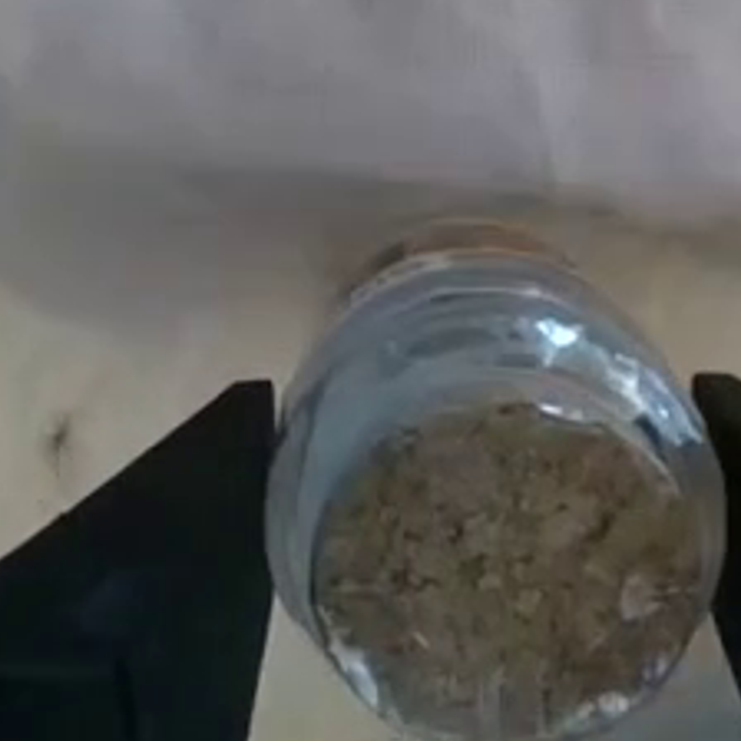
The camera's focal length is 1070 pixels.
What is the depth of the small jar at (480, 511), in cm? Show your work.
Actual size ≈ 3.6 cm
Endpoints: (332, 660), (647, 344)
Apparent size = √((647 - 332)² + (660 - 344)²) = 446 px
Depth = focal length · actual size / apparent size = 1070 · 3.6 / 446 = 8.6 cm
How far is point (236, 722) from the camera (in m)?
0.086
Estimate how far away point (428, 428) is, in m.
0.078
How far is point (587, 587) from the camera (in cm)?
8.0
